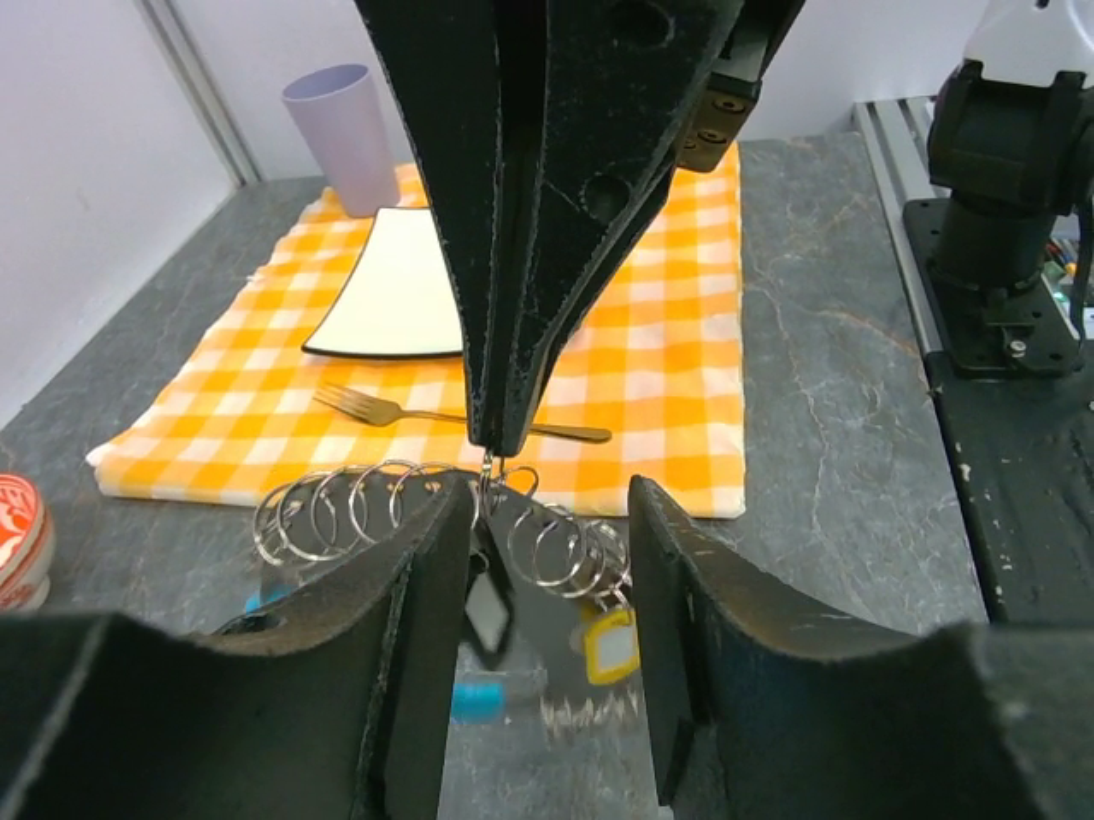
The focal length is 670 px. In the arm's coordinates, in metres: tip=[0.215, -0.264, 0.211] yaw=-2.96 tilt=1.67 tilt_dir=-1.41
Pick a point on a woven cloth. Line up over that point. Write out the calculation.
Woven cloth: at (646, 371)
Going straight down, the gripper lands at: (651, 778)
Gap right in the image ≈ 0.022 m
Gap up in the image ≈ 0.248 m
Image right, in the arm's axes = (cos(yaw), sin(yaw)) = (cos(-2.96), sin(-2.96)) = (-0.984, -0.181)
Image up, in the arm's axes = (-sin(yaw), cos(yaw)) = (0.181, -0.984)
Move = gap right × image right + gap up × image up = 0.022 × (-0.984, -0.181) + 0.248 × (0.181, -0.984) = (0.023, -0.248) m
Target = tip + move = (0.215, -0.264) + (0.023, -0.248) = (0.238, -0.512) m
Length of the move = √(0.023² + (-0.248)²) = 0.249 m
Lined up to begin with (within 0.02 m)? 0.249 ≥ 0.02, so no
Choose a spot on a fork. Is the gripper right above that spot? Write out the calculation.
Fork: at (359, 405)
Going straight down, the gripper lands at: (651, 778)
Gap right in the image ≈ -0.181 m
Gap up in the image ≈ 0.250 m
Image right, in the arm's axes = (cos(yaw), sin(yaw)) = (cos(-2.96), sin(-2.96)) = (-0.984, -0.181)
Image up, in the arm's axes = (-sin(yaw), cos(yaw)) = (0.181, -0.984)
Move = gap right × image right + gap up × image up = -0.181 × (-0.984, -0.181) + 0.250 × (0.181, -0.984) = (0.223, -0.213) m
Target = tip + move = (0.215, -0.264) + (0.223, -0.213) = (0.438, -0.477) m
Length of the move = √(0.223² + (-0.213)²) = 0.308 m
Lined up (within 0.02 m)? 0.308 ≥ 0.02, so no
